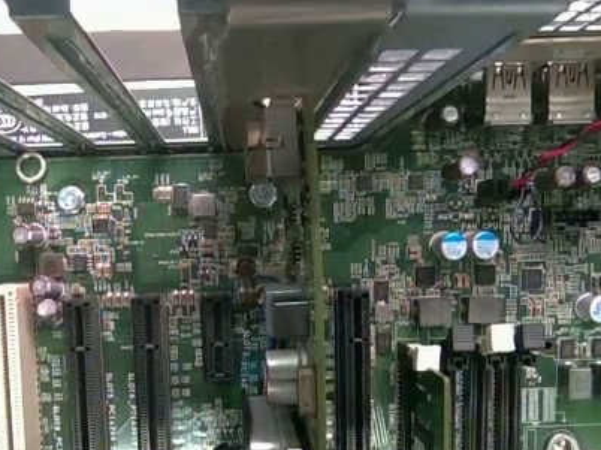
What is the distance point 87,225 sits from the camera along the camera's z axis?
17.4cm

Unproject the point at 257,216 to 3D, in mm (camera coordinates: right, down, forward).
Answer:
(-13, -3, 180)

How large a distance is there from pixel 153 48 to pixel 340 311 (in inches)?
4.23

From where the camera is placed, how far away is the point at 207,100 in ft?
0.38

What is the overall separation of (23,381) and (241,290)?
0.228ft

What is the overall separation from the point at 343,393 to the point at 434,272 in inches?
1.83

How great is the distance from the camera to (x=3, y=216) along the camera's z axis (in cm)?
17.1

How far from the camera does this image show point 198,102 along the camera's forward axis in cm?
12.5

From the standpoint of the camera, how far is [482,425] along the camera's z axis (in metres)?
0.18

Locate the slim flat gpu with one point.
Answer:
[290,410]

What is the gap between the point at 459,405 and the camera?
0.604 ft

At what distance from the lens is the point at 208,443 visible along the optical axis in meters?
0.18

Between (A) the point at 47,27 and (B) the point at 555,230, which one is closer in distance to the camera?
(A) the point at 47,27

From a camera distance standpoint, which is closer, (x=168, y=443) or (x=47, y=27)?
(x=47, y=27)

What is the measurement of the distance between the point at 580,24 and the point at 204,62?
9.8 centimetres

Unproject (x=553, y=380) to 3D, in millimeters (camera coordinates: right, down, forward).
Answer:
(79, 49, 189)

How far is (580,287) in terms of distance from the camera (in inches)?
7.51
